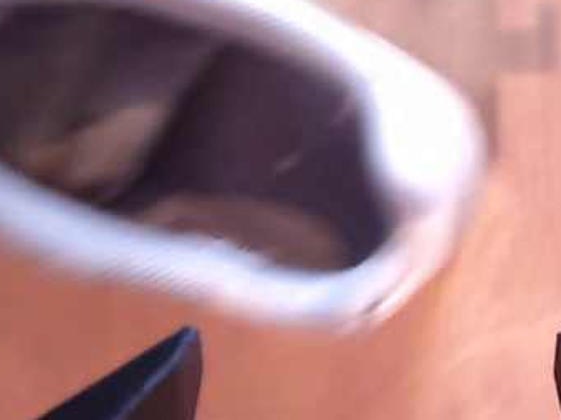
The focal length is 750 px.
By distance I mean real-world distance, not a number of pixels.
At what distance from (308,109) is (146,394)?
157mm

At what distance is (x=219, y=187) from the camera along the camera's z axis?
264 mm

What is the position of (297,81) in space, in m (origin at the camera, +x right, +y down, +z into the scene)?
(0.005, -0.043, 0.249)

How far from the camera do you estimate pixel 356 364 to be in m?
0.271

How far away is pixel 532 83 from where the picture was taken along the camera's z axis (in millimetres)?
247

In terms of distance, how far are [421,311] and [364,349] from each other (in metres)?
0.025

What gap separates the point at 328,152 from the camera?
25.1 centimetres

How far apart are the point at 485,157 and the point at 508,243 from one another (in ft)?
0.102

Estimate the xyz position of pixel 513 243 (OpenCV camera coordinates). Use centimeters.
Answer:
(8.1, 1.2, 25.5)

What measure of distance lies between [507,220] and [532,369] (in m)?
0.053

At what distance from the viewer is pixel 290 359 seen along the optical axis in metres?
0.276

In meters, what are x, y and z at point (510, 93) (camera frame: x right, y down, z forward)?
(0.078, -0.040, 0.249)

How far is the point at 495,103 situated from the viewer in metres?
0.250

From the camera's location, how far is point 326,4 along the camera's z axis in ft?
0.851

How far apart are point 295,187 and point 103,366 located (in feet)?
0.339

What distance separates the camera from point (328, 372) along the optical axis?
274 mm

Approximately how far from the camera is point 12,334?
0.301 m

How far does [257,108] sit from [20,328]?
127 millimetres
